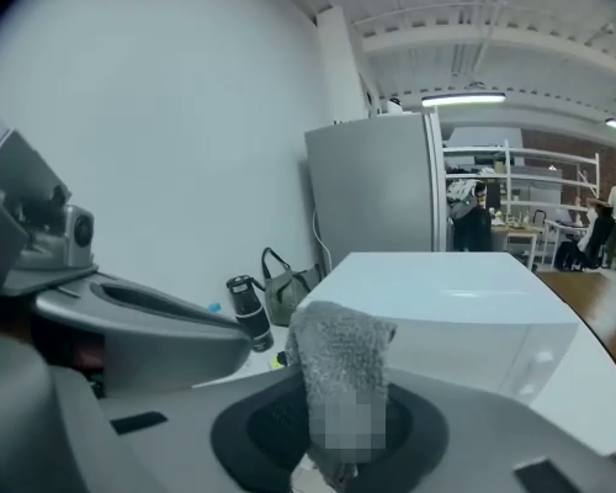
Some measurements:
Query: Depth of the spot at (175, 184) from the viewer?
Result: The spot at (175, 184) sits about 49.0 cm away.
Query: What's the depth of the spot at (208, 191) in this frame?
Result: It's 57.6 cm away.
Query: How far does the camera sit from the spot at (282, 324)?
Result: The depth is 67.2 cm.
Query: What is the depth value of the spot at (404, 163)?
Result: Looks like 66.8 cm.
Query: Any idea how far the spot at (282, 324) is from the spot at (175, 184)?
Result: I'd say 58.8 cm.
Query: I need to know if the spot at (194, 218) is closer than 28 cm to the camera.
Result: No.
